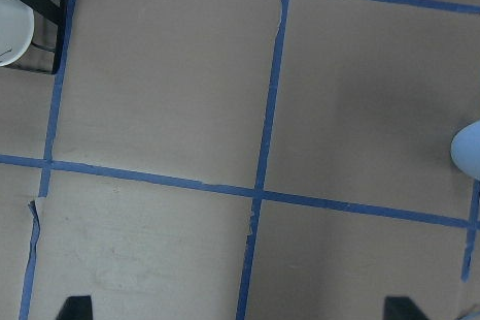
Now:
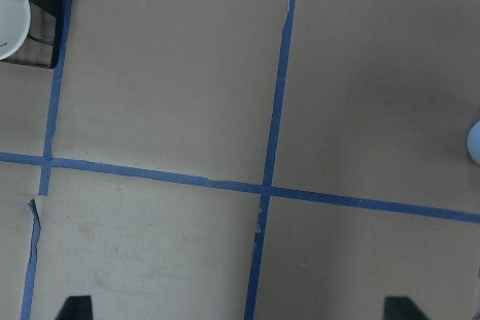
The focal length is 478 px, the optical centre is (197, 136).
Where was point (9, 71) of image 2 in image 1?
[12, 76]
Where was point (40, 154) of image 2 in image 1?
[41, 157]
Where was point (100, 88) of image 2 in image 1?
[99, 94]
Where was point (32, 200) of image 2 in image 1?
[32, 202]
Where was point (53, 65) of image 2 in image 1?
[54, 71]
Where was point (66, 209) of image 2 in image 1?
[65, 210]
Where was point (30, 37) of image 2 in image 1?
[33, 44]
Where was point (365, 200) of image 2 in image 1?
[353, 204]
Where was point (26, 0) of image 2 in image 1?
[30, 9]
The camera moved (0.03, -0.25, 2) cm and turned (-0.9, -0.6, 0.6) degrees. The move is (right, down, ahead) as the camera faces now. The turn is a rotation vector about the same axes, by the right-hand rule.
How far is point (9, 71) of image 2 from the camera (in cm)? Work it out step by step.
In image 1: (12, 76)
Lens distortion: small
Without the rotation = (12, 76) rotated by (0.9, 0.6, -0.6) degrees = (17, 71)
Disparity in x = 17 - 9 = 8 px, too small to triangulate
Depth by eye ≈ 52.2 cm
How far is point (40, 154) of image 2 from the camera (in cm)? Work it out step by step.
In image 1: (41, 157)
Lens distortion: small
Without the rotation = (41, 157) rotated by (0.9, 0.6, -0.6) degrees = (47, 151)
Disparity in x = 47 - 40 = 7 px, too small to triangulate
Depth by eye ≈ 52.0 cm
